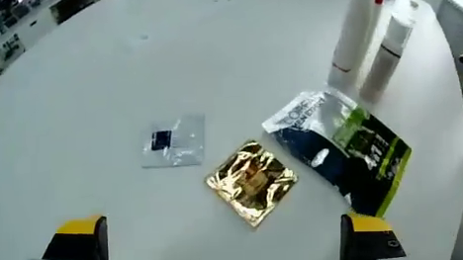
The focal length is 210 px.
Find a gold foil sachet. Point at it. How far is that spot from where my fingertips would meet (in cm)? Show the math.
Where the fingertips would meet: pixel (214, 209), depth ≈ 12.4 cm
Gold foil sachet: pixel (252, 182), depth ≈ 18.3 cm
Forward = object depth - fingertip depth = 18.3 - 12.4 = 5.9 cm
Right of the fingertips ≈ 3.3 cm
Down from the fingertips ≈ -0.2 cm
Total distance = sqrt(forward^2 + right^2 + down^2) = sqrt(5.9^2 + 3.3^2 + (-0.2)^2) = 6.8 cm
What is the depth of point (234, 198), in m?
0.176
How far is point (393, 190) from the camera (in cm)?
15.5
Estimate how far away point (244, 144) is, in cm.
20.6
